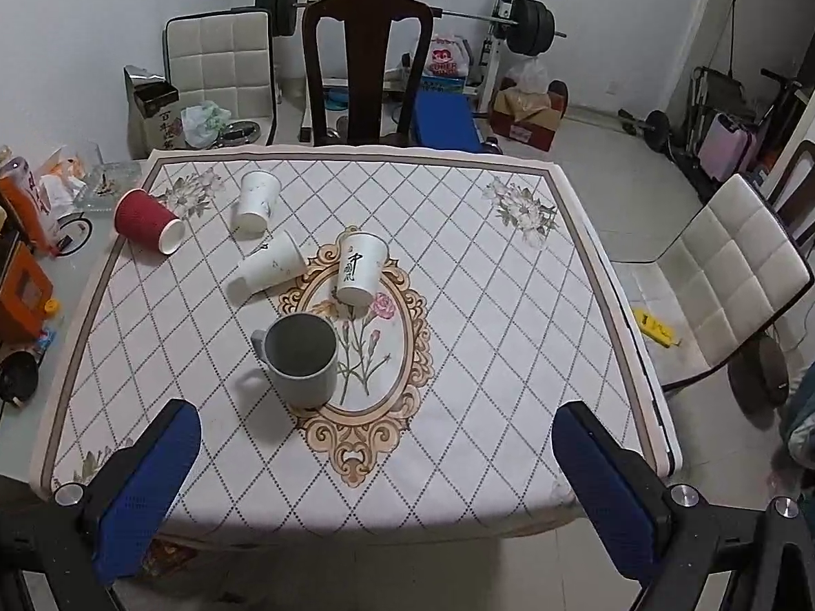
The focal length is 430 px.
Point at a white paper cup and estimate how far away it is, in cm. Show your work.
Position in the image: (364, 253)
Edge pixels: (360, 306), (364, 232)
Size in the image = √((364 − 360)² + (306 − 232)²) = 74 px
True size ≈ 10.5 cm
Depth = focal length × true size ÷ size in the image = 430 × 10.5 ÷ 74 = 61.0 cm
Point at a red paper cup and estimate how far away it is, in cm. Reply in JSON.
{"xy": [142, 220], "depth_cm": 60.0}
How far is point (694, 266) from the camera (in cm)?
97.2
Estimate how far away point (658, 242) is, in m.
1.862
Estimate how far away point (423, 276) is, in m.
0.652
